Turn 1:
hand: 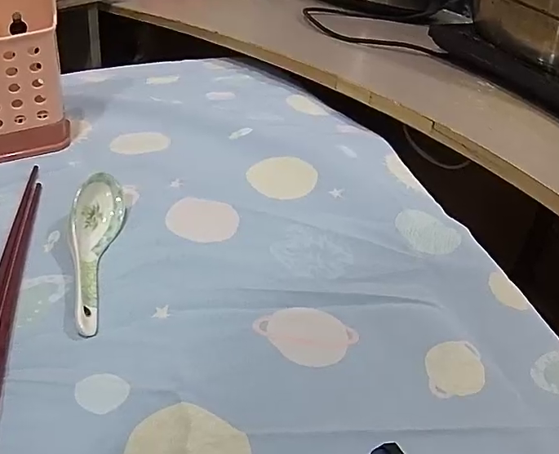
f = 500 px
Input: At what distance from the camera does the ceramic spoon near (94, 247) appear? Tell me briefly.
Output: 11.4in.
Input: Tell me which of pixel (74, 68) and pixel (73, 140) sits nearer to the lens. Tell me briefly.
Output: That's pixel (73, 140).
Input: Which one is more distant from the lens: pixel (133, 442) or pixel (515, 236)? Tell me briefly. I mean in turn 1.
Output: pixel (515, 236)
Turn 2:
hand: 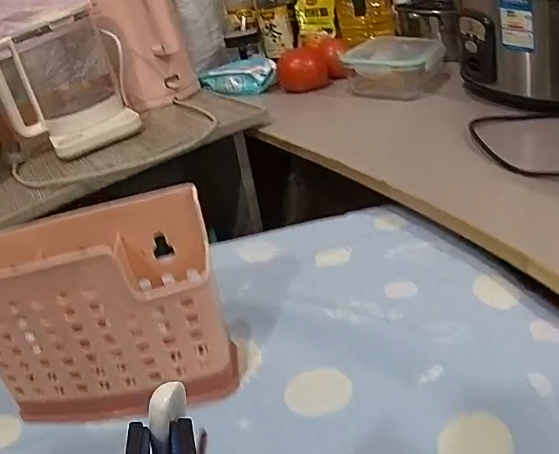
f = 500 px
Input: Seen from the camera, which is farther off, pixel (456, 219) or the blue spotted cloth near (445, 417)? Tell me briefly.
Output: Pixel (456, 219) is farther.
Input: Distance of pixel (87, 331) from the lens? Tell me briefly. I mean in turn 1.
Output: It's roughly 9.3in from the lens.
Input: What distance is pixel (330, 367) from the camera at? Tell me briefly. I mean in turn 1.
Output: Estimated at 9.5in.
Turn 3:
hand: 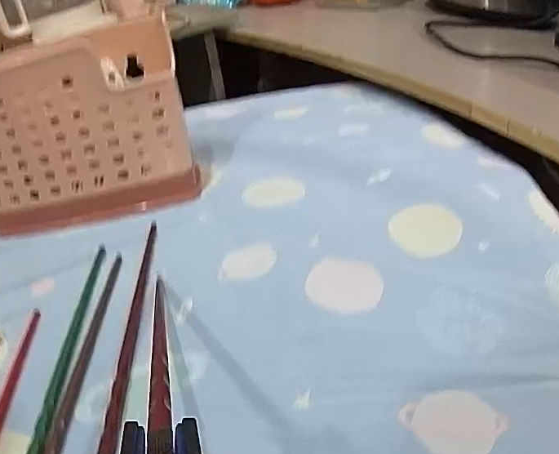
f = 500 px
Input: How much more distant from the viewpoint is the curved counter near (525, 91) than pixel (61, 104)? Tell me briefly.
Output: Roughly 5.7in farther from the camera.
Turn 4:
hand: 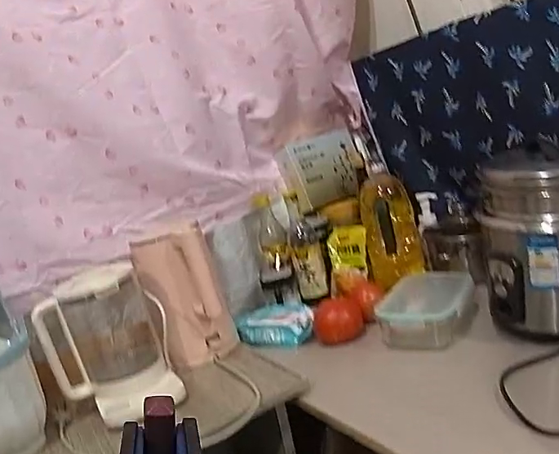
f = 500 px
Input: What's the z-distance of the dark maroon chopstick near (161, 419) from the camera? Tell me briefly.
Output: Its depth is about 4.4in.
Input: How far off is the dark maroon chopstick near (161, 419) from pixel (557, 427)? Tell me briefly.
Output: My estimate is 22.6in.
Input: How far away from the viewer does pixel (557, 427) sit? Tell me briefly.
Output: Depth: 20.1in.
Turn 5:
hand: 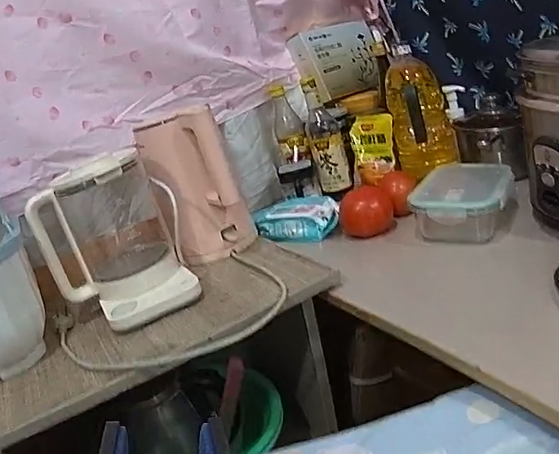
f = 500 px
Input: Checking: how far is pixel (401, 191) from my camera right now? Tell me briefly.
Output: Somewhere near 33.6in.
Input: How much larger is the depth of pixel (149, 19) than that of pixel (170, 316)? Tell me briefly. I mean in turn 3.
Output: It's 3.1in deeper.
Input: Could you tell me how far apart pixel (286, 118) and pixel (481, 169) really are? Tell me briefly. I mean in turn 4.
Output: 22.5in
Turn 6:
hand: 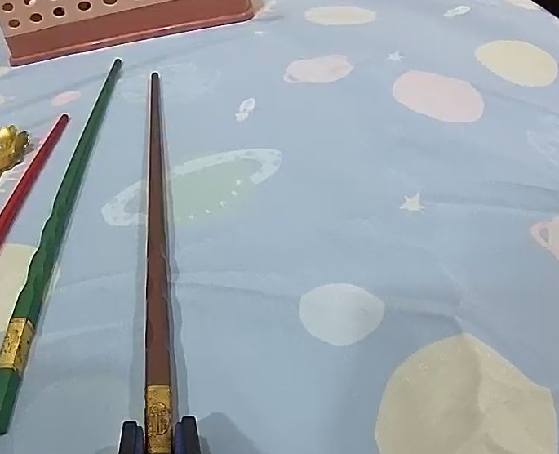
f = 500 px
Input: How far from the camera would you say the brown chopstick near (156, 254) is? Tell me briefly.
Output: Roughly 6.6in from the viewpoint.
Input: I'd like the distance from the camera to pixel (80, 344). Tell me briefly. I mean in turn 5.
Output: Somewhere near 25.9in.
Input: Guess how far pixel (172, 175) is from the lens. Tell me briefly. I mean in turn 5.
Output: It's about 29.8in away.
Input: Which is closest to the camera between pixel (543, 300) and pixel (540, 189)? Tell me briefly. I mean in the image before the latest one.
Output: It looks like pixel (543, 300) is nearer.
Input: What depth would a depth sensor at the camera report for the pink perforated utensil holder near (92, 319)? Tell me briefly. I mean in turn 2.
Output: I'd say 12.3in.
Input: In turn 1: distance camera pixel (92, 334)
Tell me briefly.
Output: 9.3in.
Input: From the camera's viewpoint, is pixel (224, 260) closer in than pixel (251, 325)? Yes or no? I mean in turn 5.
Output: No.
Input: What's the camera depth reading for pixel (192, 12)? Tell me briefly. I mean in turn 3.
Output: I'd estimate 32.1in.
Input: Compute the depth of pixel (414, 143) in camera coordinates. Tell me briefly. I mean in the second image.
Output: Pixel (414, 143) sits about 25.0in away.
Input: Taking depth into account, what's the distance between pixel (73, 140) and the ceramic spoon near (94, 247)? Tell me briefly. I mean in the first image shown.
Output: My estimate is 6.4in.
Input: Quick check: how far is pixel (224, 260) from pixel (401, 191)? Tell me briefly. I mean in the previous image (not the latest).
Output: 12.8in
